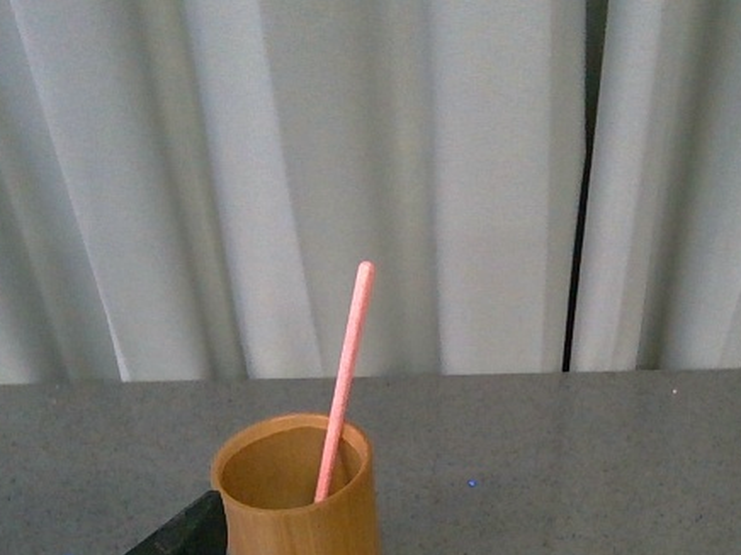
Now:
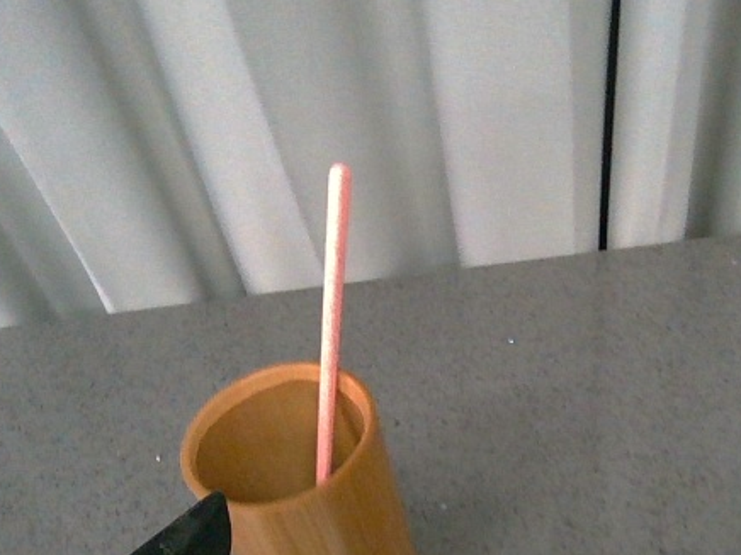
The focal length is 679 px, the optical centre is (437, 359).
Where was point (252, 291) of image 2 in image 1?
[256, 376]
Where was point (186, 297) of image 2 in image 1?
[196, 375]
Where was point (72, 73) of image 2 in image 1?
[142, 177]
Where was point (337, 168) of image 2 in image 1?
[364, 264]
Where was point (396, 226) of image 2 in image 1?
[390, 333]
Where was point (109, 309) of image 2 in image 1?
[124, 378]
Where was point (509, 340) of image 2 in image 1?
[478, 436]
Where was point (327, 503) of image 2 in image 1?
[324, 518]
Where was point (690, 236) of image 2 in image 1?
[640, 368]
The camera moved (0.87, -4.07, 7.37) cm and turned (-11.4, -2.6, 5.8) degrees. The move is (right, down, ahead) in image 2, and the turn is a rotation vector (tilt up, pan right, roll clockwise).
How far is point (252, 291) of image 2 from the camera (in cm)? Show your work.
In image 1: (256, 376)
Lens distortion: small
Corrected for the turn = (256, 376) rotated by (11.4, 2.6, -5.8) degrees = (282, 257)
Parallax in y = 257 - 291 = -34 px
Pixels from centre = 257 - 359 = -102 px
Depth = (focal length × move down - pixels from centre × move ahead) / parallax = (679 × (-4.07) - (-102) × 7.37) / (-34) = (-2763.53 - (-751.74)) / (-34) = -2011.79 / (-34) = 59.2 cm
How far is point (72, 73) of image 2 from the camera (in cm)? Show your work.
In image 1: (142, 177)
Lens distortion: small
Corrected for the turn = (142, 177) rotated by (11.4, 2.6, -5.8) degrees = (134, 60)
Parallax in x = 134 - 72 = 62 px
Pixels from centre = 134 - 437 = -303 px
Depth = (focal length × move right - pixels from centre × move ahead) / parallax = (679 × 0.87 - (-303) × 7.37) / 62 = (590.73 - (-2233.11)) / 62 = 2823.84 / 62 = 45.5 cm
